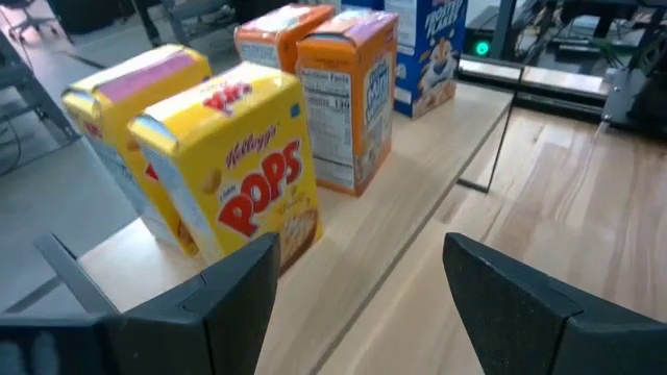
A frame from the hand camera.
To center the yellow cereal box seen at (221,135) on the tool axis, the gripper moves 59 millimeters left and 28 millimeters up.
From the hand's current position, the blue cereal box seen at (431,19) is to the right.
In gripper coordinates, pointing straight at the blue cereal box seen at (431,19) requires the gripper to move up.
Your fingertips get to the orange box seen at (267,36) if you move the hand 56 millimeters left, 75 millimeters up and 148 millimeters forward.
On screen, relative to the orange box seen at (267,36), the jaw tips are lower.
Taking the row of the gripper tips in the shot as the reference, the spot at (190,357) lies below it.
